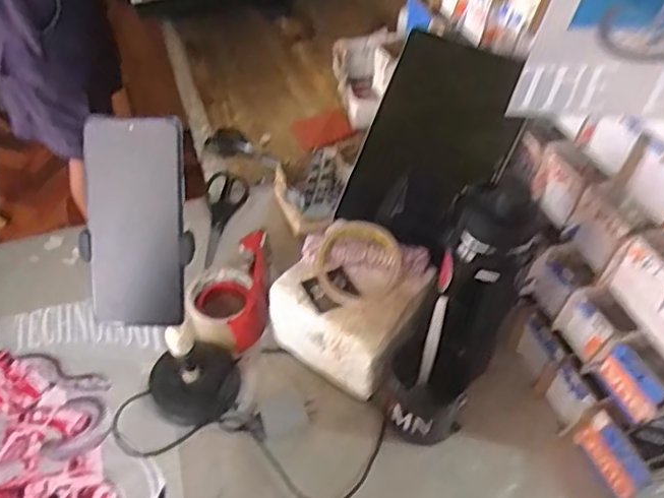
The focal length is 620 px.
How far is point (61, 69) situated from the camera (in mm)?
1380

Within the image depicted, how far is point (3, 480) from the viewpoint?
0.656 meters

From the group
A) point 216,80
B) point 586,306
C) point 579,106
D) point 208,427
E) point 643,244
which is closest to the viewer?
point 579,106

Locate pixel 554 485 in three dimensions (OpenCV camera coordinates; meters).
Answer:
(0.231, 0.246, 0.660)

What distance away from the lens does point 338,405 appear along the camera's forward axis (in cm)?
72.4

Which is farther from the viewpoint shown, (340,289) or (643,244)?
(340,289)

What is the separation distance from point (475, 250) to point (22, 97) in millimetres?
1206

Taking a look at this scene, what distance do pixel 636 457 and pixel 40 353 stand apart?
68.4 cm

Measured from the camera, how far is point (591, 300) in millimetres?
627

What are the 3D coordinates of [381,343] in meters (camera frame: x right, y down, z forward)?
(0.052, 0.099, 0.653)

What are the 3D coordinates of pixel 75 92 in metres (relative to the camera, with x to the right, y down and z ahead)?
(-0.626, -0.382, 1.470)

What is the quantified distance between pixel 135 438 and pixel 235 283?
228mm

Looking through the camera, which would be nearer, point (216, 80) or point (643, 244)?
point (643, 244)

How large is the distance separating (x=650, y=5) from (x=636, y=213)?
0.626 ft

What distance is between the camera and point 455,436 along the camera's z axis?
0.700 meters

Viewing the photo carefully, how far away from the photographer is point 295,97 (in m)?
1.195

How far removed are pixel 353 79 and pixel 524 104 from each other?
664 millimetres

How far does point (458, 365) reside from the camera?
0.637 meters

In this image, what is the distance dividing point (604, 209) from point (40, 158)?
2218 millimetres

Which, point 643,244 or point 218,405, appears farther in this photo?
point 218,405

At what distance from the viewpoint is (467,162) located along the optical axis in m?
0.785

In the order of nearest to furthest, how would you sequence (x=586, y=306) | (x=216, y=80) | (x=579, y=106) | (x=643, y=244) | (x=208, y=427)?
(x=579, y=106) → (x=643, y=244) → (x=586, y=306) → (x=208, y=427) → (x=216, y=80)

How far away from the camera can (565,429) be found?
68.9cm
